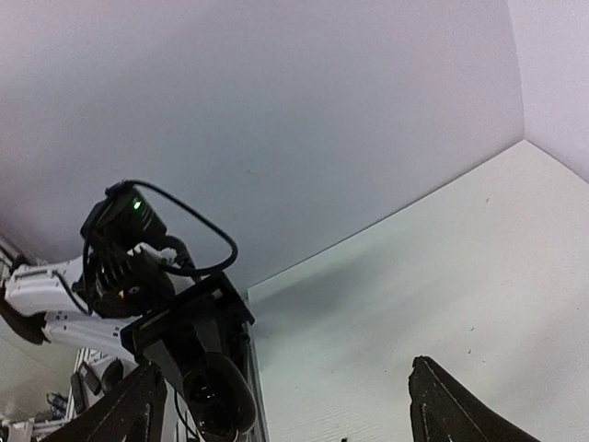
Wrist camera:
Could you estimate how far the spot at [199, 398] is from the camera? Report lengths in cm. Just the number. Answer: 16.1
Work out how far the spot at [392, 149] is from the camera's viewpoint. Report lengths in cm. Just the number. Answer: 52.9
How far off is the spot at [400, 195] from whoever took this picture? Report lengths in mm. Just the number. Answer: 591
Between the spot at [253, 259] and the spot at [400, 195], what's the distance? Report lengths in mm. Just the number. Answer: 315
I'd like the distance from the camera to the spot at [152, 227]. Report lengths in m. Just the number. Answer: 0.263
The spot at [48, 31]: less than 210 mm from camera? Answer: No.
